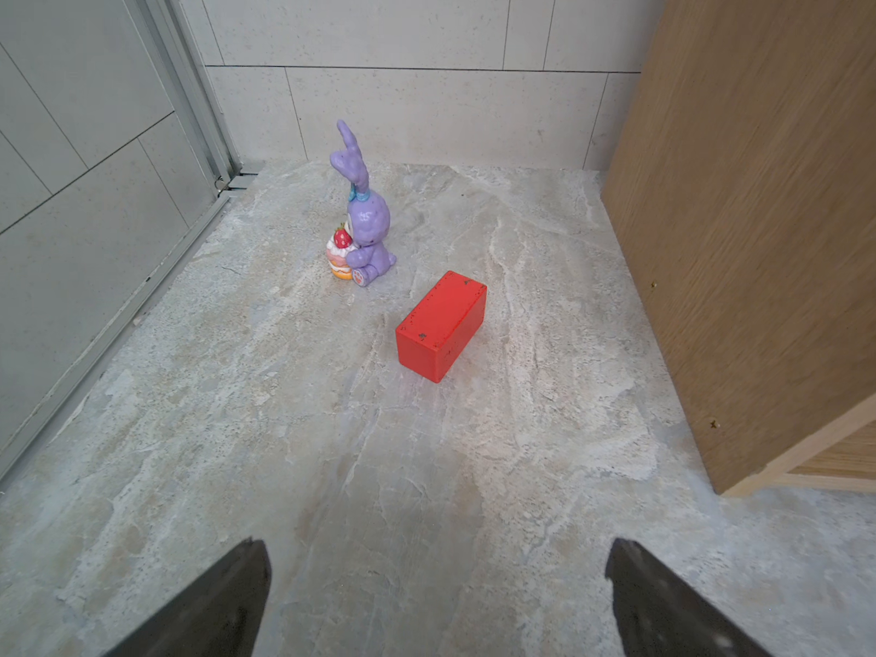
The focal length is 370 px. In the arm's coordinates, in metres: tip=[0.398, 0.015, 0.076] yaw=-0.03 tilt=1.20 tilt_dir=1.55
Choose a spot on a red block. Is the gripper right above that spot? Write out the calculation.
Red block: at (438, 329)
Going straight down, the gripper lands at: (442, 602)
Offset right in the picture: about -0.001 m
Offset up in the picture: about 0.110 m
Picture right, in the arm's axes = (cos(yaw), sin(yaw)) = (cos(-0.03), sin(-0.03)) = (1.000, -0.030)
Picture up, in the arm's axes = (-sin(yaw), cos(yaw)) = (0.030, 1.000)
Move = offset right * picture right + offset up * picture up = -0.001 * (1.000, -0.030) + 0.110 * (0.030, 1.000) = (0.002, 0.110) m
New position = tip + move = (0.398, 0.015) + (0.002, 0.110) = (0.400, 0.125) m
Length of the move = sqrt(0.002^2 + 0.110^2) = 0.110 m
Lined up (within 0.02 m)? 0.110 >= 0.02, so no
